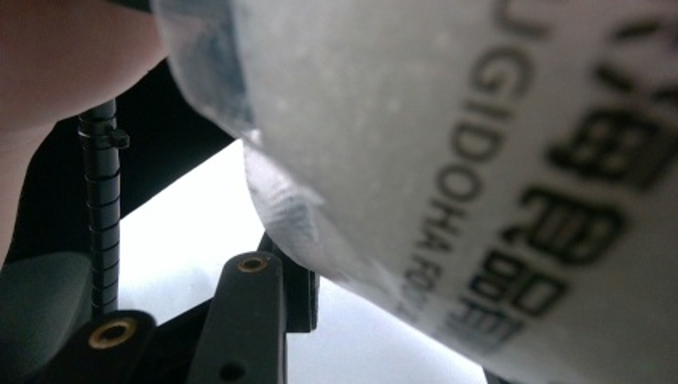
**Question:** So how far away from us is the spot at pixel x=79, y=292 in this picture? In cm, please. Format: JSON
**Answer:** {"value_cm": 19.5}

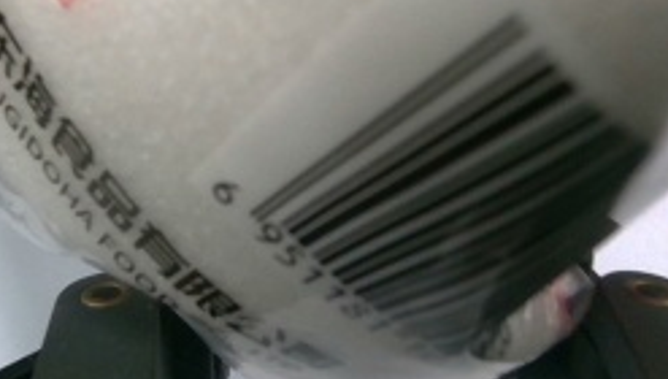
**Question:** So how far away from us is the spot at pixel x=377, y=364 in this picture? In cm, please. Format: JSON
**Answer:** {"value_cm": 6.3}

